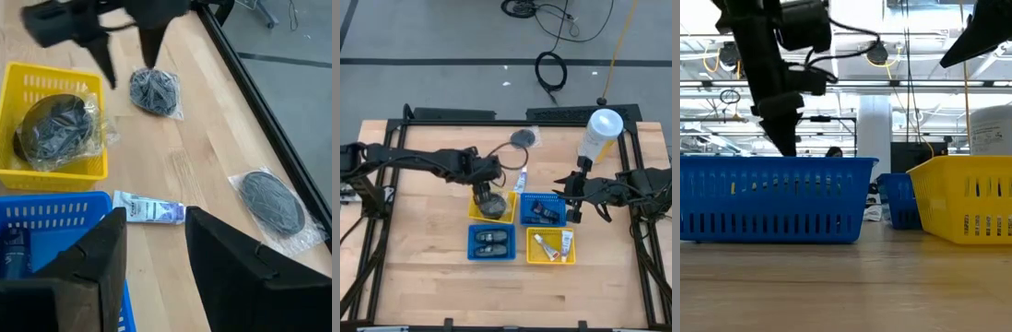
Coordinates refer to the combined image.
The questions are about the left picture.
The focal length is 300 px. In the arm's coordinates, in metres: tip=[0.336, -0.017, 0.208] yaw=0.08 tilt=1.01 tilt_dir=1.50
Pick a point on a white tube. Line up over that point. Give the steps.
White tube: pixel (147, 212)
Where the gripper would land: (84, 320)
Error right in the picture: about 0.061 m
Error up in the picture: about 0.109 m
Picture right, in the arm's axes = (cos(yaw), sin(yaw)) = (cos(0.08), sin(0.08)) = (0.997, 0.080)
Picture up, in the arm's axes = (-sin(yaw), cos(yaw)) = (-0.080, 0.997)
Move = error right * picture right + error up * picture up = 0.061 * (0.997, 0.080) + 0.109 * (-0.080, 0.997) = (0.052, 0.114) m
New position = tip + move = (0.336, -0.017) + (0.052, 0.114) = (0.388, 0.097) m
Distance to move = sqrt(0.052^2 + 0.114^2) = 0.125 m
Lined up before the move (within 0.02 m)? 0.125 >= 0.02, so no
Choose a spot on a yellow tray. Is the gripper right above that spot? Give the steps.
Yellow tray: pixel (1, 161)
Where the gripper would land: (84, 320)
Error right in the picture: about -0.101 m
Error up in the picture: about 0.133 m
Picture right, in the arm's axes = (cos(yaw), sin(yaw)) = (cos(0.08), sin(0.08)) = (0.997, 0.080)
Picture up, in the arm's axes = (-sin(yaw), cos(yaw)) = (-0.080, 0.997)
Move = error right * picture right + error up * picture up = -0.101 * (0.997, 0.080) + 0.133 * (-0.080, 0.997) = (-0.111, 0.125) m
New position = tip + move = (0.336, -0.017) + (-0.111, 0.125) = (0.225, 0.108) m
Distance to move = sqrt((-0.111)^2 + 0.125^2) = 0.167 m
Lined up (within 0.02 m)? 0.167 >= 0.02, so no
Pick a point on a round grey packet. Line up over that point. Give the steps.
Round grey packet: pixel (56, 129)
Where the gripper would land: (84, 320)
Error right in the picture: about -0.050 m
Error up in the picture: about 0.161 m
Picture right, in the arm's axes = (cos(yaw), sin(yaw)) = (cos(0.08), sin(0.08)) = (0.997, 0.080)
Picture up, in the arm's axes = (-sin(yaw), cos(yaw)) = (-0.080, 0.997)
Move = error right * picture right + error up * picture up = -0.050 * (0.997, 0.080) + 0.161 * (-0.080, 0.997) = (-0.063, 0.157) m
New position = tip + move = (0.336, -0.017) + (-0.063, 0.157) = (0.273, 0.140) m
Distance to move = sqrt((-0.063)^2 + 0.157^2) = 0.169 m
Lined up before the move (within 0.02 m)? 0.169 >= 0.02, so no
